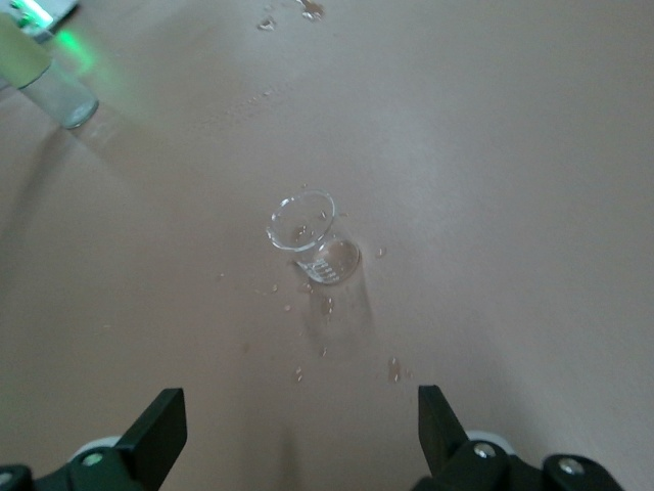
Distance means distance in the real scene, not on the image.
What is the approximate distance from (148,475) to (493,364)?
0.194 metres

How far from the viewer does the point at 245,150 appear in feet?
1.423

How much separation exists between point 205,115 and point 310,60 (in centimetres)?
14.9

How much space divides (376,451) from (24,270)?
488 millimetres

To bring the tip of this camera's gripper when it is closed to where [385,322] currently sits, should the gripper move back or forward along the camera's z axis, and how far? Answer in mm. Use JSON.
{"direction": "forward", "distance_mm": 112}

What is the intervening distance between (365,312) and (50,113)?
0.629m

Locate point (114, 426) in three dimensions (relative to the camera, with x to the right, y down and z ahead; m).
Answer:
(-0.175, 0.146, 0.320)

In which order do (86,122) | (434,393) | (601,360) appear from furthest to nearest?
(86,122) > (601,360) > (434,393)

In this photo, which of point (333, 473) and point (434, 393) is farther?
point (333, 473)

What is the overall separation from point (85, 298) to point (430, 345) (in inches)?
14.19

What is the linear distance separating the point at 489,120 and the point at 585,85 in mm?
74

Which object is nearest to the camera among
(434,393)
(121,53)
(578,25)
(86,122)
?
(434,393)

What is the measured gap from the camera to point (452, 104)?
0.352 m

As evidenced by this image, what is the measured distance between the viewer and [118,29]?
0.818m

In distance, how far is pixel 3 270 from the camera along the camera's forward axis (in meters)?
0.507

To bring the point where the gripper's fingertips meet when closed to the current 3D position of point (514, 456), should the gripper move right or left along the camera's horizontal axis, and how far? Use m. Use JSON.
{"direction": "right", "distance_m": 0.059}

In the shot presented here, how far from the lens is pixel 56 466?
322mm

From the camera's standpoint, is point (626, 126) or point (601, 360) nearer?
point (601, 360)

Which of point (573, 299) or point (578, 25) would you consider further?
point (578, 25)

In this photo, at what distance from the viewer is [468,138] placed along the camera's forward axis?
12.83 inches

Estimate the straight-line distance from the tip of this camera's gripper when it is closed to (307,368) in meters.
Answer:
0.120

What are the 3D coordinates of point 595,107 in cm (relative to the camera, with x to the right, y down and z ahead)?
(20.0, -10.5, 29.5)

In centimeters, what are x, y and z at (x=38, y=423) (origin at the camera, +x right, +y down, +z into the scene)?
(-26.2, 15.9, 35.3)

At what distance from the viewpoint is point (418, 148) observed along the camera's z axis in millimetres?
341

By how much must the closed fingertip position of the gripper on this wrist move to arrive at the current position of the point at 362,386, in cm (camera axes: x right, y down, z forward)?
(3.3, 3.2, 9.7)

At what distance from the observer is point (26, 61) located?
555 mm

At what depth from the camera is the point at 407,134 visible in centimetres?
35.4
